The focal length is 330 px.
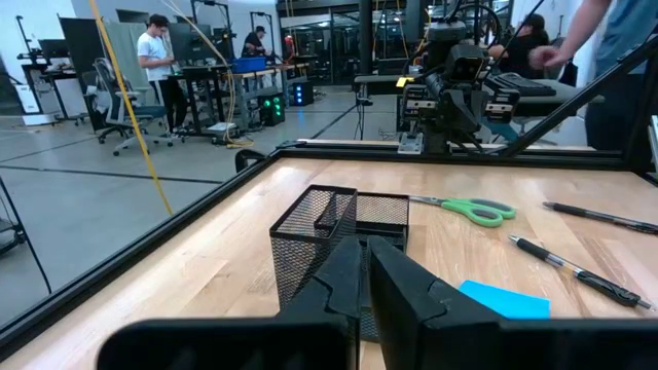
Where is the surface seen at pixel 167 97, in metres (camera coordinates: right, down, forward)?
(-1.936, -1.076, 3.898)

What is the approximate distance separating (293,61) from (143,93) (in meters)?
2.164

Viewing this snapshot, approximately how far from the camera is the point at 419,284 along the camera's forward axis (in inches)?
2.84

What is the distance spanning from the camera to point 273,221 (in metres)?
0.494

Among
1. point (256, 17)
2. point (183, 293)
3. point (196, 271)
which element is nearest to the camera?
point (183, 293)

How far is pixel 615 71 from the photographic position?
56.8cm

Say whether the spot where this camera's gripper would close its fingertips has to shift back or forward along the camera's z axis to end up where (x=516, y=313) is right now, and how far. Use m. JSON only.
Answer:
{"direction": "forward", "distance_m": 0.183}

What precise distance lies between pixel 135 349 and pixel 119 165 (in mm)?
4123

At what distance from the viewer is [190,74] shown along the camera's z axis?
12.582 feet

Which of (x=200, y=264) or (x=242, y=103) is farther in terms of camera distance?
(x=242, y=103)

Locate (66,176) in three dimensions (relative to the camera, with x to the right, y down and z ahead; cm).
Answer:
(-262.8, -12.2, 326.6)

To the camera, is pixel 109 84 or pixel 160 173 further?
pixel 109 84

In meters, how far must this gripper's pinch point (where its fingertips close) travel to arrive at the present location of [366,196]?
0.354

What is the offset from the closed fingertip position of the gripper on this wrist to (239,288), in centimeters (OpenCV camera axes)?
(-10.8, 8.7, 24.4)

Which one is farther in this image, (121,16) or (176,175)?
(121,16)

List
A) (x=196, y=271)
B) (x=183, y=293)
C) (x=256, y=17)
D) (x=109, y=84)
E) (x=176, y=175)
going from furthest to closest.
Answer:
(x=256, y=17) > (x=109, y=84) > (x=176, y=175) > (x=196, y=271) > (x=183, y=293)

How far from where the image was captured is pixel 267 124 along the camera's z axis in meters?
4.776

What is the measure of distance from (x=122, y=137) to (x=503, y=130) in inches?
189.61

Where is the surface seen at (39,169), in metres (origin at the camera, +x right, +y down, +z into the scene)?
(-3.115, -0.208, 3.516)

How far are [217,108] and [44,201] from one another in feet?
7.281

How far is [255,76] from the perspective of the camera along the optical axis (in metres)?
4.501

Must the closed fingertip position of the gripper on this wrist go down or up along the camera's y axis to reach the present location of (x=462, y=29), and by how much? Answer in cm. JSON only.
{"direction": "up", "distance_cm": 27.6}

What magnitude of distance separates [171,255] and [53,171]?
4.031 m

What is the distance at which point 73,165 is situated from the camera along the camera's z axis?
11.705 feet

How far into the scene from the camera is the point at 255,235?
455 mm

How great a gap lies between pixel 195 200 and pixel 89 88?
14.509 feet

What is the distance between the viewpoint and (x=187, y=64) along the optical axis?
386.7cm
